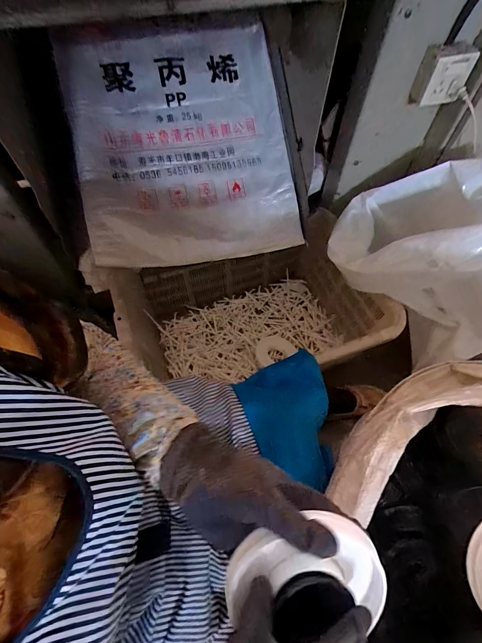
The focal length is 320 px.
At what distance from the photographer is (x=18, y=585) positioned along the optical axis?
0.657 ft

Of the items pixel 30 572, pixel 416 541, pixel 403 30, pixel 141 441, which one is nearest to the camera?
pixel 30 572

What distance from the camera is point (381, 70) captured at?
2.050ft

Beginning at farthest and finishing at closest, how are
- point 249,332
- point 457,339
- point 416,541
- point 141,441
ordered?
1. point 249,332
2. point 457,339
3. point 416,541
4. point 141,441

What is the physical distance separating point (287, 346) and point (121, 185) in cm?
63.4

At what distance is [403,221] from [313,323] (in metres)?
0.38

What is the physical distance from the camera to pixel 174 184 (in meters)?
0.83

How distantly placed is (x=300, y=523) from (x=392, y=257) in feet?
1.93

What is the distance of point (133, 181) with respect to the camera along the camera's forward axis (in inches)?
32.60

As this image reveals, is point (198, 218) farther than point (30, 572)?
Yes

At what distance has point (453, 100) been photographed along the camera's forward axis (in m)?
0.65

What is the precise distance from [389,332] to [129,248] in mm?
646

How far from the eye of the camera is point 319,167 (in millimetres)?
871

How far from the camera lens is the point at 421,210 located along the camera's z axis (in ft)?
2.54

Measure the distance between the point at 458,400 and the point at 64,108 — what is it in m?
0.98

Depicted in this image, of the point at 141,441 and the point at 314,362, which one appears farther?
the point at 314,362

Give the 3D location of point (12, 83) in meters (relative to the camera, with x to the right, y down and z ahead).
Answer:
(-0.482, -0.501, 0.681)

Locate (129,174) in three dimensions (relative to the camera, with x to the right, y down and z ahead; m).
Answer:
(-0.283, -0.373, 0.822)

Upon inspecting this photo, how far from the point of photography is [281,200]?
0.84 m

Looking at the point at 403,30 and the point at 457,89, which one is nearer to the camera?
the point at 403,30

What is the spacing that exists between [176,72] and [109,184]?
0.30 m

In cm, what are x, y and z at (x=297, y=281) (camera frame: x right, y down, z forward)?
(18.1, -12.8, 104.1)

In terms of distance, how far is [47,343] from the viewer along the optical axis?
0.876 feet
